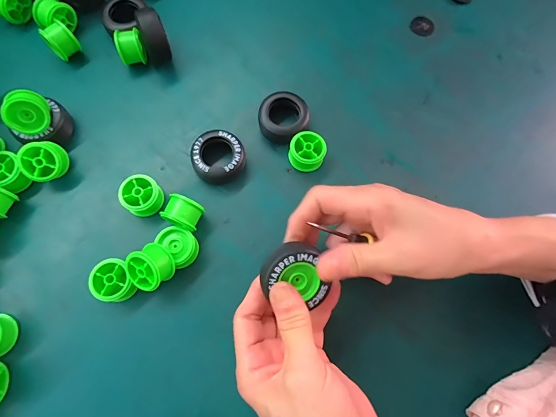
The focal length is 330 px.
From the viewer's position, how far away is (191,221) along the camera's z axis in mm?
283

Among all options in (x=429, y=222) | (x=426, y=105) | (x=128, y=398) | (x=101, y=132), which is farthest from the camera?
(x=426, y=105)

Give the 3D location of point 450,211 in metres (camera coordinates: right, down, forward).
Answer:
(0.118, 0.002, 0.227)

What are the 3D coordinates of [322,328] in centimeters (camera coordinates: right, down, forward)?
(3.5, 9.3, 25.9)

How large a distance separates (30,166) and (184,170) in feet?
0.426

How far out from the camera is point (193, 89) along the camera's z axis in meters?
0.344

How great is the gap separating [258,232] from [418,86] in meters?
0.242

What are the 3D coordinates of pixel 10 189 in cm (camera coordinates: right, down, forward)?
(-24.2, -1.7, 30.1)

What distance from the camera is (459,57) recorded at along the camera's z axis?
0.377m

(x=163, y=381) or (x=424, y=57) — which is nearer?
(x=163, y=381)

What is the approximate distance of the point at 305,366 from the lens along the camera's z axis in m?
0.199

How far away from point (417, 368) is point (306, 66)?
1.027 feet

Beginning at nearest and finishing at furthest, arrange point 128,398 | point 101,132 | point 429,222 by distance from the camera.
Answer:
point 429,222, point 128,398, point 101,132

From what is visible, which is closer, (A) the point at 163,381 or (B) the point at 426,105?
(A) the point at 163,381

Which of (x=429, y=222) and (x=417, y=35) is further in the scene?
(x=417, y=35)

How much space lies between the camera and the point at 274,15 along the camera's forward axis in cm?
37.8

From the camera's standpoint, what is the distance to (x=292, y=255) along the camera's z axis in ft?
0.741

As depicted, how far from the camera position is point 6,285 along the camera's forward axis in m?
0.286

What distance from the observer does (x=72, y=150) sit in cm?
32.5

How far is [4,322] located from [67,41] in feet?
0.867

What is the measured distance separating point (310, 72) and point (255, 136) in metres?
0.099

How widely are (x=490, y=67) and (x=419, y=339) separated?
1.013 ft

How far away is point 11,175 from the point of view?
291 mm
